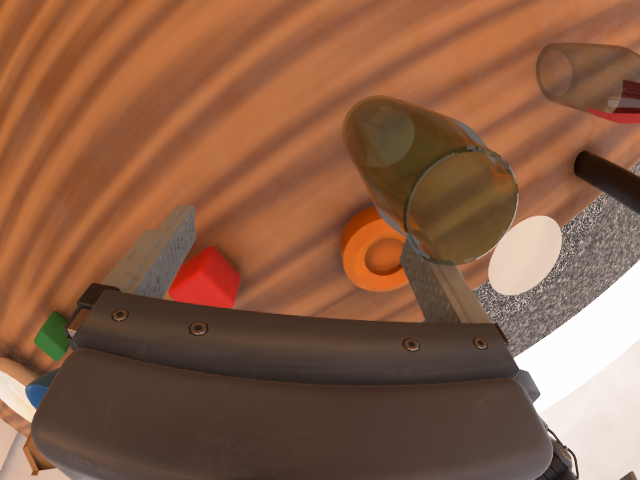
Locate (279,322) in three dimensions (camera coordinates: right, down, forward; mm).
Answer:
(-10, 20, 74)

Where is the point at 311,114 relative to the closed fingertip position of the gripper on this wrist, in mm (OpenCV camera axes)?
(4, -86, 52)

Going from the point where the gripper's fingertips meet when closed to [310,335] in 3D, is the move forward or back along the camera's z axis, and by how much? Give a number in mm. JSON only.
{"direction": "back", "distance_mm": 92}

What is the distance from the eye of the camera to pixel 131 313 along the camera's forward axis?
0.219 ft

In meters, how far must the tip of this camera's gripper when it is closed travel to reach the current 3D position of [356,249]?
0.085

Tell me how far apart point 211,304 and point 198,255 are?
0.045m

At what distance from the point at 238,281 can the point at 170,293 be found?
0.060 meters

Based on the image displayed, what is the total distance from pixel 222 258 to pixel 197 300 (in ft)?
0.142

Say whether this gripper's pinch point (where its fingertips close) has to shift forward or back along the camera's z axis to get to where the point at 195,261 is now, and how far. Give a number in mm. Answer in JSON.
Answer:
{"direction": "forward", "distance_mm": 87}

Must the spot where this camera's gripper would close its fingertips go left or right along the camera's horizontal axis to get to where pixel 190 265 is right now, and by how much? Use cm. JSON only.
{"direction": "left", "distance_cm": 9.8}

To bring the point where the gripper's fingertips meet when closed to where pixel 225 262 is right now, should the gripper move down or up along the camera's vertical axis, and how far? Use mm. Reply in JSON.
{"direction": "down", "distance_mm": 22}

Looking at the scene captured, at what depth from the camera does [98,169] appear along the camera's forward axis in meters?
0.223

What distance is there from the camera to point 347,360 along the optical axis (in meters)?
0.066

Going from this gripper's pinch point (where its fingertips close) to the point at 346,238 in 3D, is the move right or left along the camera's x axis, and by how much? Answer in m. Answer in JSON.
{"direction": "right", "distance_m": 0.030}

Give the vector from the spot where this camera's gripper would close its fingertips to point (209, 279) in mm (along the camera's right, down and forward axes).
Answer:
(-75, 33, 69)

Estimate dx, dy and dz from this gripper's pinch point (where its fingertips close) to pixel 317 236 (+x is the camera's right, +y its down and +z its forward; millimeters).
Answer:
(8, 0, 102)

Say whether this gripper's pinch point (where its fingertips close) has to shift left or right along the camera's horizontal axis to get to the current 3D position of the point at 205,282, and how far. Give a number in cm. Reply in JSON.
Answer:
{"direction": "left", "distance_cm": 7.7}

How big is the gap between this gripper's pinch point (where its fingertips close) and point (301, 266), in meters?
0.119

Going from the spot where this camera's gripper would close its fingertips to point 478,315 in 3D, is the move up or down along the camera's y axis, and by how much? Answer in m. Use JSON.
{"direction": "down", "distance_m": 0.031}

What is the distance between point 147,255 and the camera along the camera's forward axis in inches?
4.29
